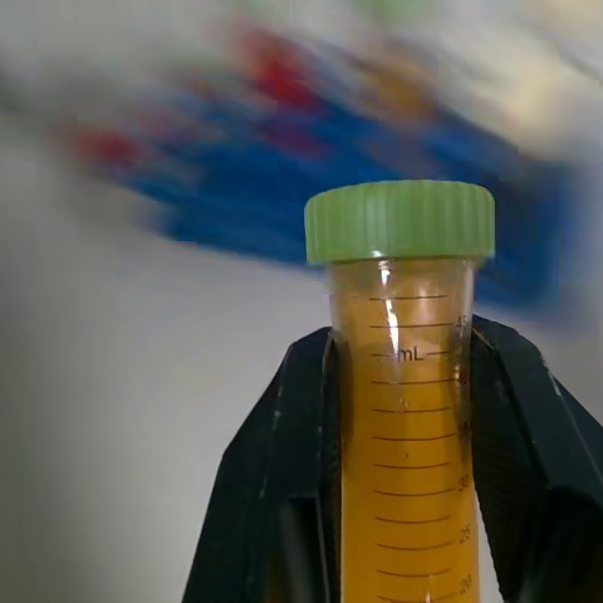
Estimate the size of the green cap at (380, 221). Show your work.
True size ≈ 3.4 cm
Endpoints: (305, 224), (492, 217)
Size in the image = √((492 - 305)² + (224 - 217)²) = 187 px
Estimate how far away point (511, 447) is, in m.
0.069
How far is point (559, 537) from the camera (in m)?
0.061
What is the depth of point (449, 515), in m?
0.088
